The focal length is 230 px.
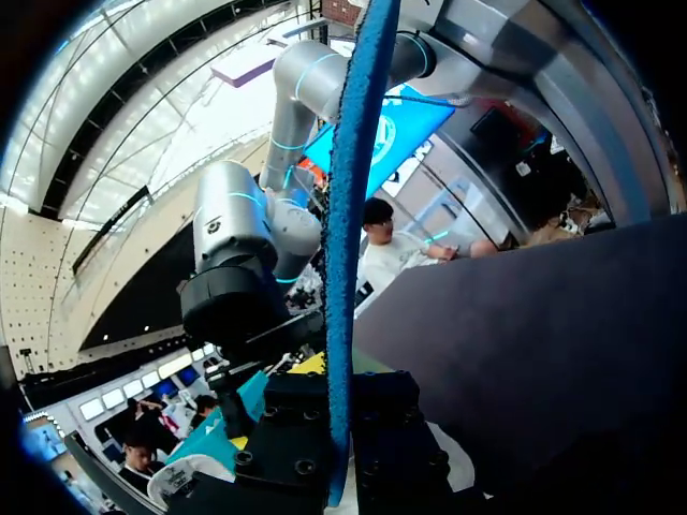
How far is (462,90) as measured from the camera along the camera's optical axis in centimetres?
34.0

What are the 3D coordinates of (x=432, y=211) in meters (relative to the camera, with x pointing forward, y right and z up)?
(2.146, 0.918, 0.516)

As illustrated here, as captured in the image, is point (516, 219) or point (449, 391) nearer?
point (449, 391)

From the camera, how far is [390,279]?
4.365 ft

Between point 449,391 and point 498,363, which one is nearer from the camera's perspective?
point 498,363

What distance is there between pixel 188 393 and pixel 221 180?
6.671 metres

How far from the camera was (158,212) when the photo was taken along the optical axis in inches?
170.93

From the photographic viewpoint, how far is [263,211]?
0.273 m

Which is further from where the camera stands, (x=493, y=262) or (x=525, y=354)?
(x=493, y=262)

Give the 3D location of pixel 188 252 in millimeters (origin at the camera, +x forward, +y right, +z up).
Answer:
(5033, -4063, 263)

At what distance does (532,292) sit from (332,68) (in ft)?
1.437

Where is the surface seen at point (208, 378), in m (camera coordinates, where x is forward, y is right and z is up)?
(0.166, -0.125, -0.108)

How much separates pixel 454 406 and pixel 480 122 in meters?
1.925

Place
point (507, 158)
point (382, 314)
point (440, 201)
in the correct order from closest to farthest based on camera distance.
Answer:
point (382, 314) → point (507, 158) → point (440, 201)

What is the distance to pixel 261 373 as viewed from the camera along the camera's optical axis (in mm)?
633

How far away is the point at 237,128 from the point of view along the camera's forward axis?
4316 millimetres

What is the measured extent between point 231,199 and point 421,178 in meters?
3.876

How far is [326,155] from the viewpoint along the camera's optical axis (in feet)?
5.169

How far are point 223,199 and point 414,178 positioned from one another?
12.821ft

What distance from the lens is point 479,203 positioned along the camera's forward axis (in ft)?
5.205

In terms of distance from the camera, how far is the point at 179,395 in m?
4.075

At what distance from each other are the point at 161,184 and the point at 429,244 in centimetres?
629.7

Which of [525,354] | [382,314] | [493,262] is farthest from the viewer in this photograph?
[382,314]
